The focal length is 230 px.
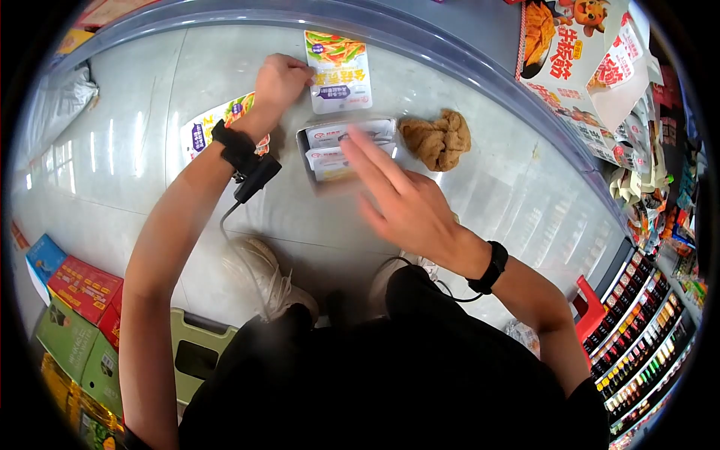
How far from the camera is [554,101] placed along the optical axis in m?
0.180

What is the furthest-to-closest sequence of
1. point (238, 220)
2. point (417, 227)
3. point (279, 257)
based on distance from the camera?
point (279, 257) > point (238, 220) > point (417, 227)

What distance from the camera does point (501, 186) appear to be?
0.475m

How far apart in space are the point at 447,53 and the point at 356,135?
0.144 m

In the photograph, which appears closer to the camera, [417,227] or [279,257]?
[417,227]

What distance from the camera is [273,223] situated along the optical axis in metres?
0.422

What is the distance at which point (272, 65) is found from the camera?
23.0 cm

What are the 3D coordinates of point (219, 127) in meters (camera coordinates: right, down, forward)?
(-0.154, -0.106, 0.197)

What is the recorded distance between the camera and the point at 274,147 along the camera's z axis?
1.162ft

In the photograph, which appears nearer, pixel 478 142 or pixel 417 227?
pixel 417 227

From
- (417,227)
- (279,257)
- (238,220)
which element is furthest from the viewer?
(279,257)

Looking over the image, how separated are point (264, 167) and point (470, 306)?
763 millimetres

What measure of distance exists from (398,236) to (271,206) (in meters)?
0.267

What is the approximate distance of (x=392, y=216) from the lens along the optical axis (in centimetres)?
23.2

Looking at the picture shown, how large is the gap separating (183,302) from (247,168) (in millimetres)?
518

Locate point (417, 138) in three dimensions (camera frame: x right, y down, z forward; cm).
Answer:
(9.1, -14.6, 35.7)

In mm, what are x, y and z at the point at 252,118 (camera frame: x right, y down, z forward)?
(-120, -117, 213)

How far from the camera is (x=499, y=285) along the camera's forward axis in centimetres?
25.1

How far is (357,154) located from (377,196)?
4.7cm

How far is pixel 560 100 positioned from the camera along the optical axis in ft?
0.534

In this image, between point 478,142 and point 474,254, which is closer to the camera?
point 474,254

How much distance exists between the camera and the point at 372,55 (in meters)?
0.307

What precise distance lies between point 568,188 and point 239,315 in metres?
1.114
